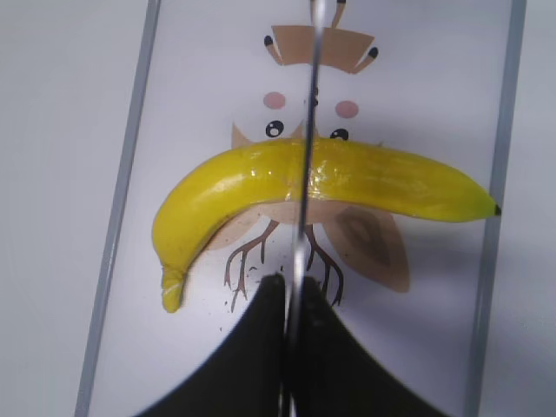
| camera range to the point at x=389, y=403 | 6.3cm |
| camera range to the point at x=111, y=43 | 27.3cm |
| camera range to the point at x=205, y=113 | 26.1cm |
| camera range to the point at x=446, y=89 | 24.9cm |
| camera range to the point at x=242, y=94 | 25.9cm |
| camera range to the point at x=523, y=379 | 24.0cm |
